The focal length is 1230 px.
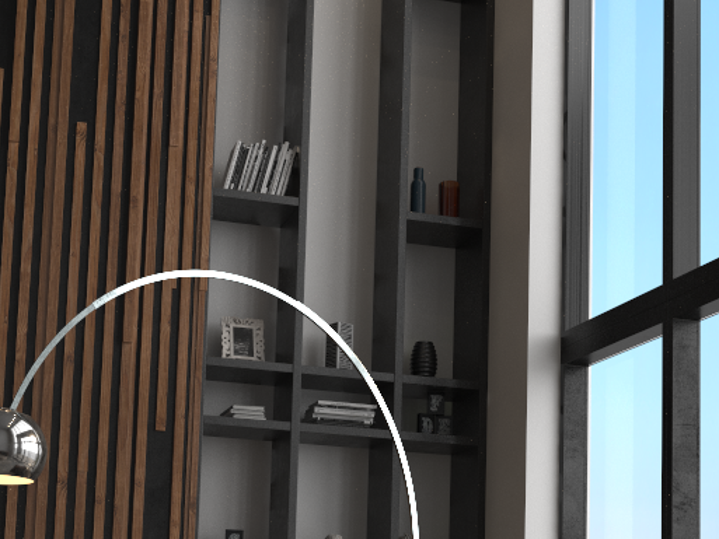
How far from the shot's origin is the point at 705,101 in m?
5.25

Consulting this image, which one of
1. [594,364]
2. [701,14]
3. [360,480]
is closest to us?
[701,14]

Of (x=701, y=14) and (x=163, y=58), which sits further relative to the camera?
(x=163, y=58)

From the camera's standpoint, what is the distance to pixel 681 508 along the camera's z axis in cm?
480

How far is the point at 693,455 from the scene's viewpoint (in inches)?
192

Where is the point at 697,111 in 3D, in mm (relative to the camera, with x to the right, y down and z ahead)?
(1332, -601, 5298)

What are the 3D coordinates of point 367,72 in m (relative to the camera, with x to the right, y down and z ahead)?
(0.03, -1.00, 6.78)

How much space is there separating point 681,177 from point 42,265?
2.68 metres

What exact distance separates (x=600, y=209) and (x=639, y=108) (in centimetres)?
47

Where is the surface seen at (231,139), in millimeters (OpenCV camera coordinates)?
(-651, -647, 6423)

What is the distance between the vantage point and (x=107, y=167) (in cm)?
565

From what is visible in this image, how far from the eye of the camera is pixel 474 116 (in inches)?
263

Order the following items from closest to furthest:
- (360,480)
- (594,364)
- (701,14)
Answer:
(701,14)
(594,364)
(360,480)

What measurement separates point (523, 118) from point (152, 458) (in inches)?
95.2

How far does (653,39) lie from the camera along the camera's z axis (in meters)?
5.71

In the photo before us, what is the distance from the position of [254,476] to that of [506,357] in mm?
1340

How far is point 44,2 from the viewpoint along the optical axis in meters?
5.75

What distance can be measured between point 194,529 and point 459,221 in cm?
209

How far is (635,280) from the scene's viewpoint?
18.1 feet

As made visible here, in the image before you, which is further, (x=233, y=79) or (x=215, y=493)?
(x=233, y=79)

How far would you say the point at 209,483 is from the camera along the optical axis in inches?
232

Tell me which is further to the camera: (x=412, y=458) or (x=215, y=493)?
(x=412, y=458)

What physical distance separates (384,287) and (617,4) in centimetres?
164
